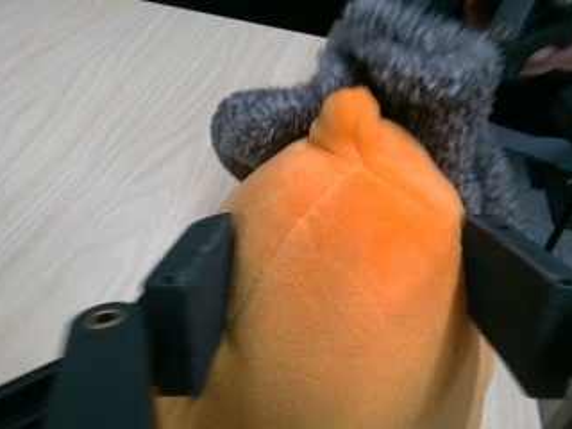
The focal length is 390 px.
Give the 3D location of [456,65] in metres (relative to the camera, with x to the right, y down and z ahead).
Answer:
(0.045, -0.040, 0.100)

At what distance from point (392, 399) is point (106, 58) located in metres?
0.398

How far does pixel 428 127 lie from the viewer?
11.0 cm

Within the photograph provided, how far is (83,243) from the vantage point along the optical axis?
23.3 centimetres

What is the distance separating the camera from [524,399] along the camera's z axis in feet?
0.606

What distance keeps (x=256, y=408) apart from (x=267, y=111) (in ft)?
0.263

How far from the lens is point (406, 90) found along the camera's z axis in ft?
0.348

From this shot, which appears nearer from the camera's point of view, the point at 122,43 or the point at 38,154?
the point at 38,154

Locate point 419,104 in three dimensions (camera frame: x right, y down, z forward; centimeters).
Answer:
(3.7, -3.1, 10.6)

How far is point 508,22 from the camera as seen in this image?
0.128 meters

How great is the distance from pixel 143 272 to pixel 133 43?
10.86 inches

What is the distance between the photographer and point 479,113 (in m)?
0.107

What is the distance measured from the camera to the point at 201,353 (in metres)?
0.072

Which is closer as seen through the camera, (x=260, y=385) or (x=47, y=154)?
(x=260, y=385)

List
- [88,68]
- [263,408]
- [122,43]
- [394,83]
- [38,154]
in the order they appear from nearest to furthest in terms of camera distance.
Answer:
[263,408] < [394,83] < [38,154] < [88,68] < [122,43]

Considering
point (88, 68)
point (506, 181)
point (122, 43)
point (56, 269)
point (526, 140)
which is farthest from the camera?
point (526, 140)

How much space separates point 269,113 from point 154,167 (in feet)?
0.605

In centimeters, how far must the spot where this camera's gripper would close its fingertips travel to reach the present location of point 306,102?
4.2

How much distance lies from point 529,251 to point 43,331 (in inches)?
8.40

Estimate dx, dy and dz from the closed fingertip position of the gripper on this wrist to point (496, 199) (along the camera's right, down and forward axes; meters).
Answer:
(0.063, -0.013, 0.031)

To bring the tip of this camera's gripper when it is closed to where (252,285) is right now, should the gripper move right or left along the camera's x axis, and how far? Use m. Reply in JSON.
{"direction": "left", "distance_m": 0.024}

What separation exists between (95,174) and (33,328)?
11.1 centimetres

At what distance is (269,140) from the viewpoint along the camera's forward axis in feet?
0.393

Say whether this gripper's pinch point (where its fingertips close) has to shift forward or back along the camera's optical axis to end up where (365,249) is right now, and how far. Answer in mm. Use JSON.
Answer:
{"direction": "back", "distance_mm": 34}

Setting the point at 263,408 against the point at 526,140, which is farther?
the point at 526,140

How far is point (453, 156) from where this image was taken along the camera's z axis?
0.380ft

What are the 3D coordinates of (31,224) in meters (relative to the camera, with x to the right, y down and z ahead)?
(-0.151, 0.006, 0.240)
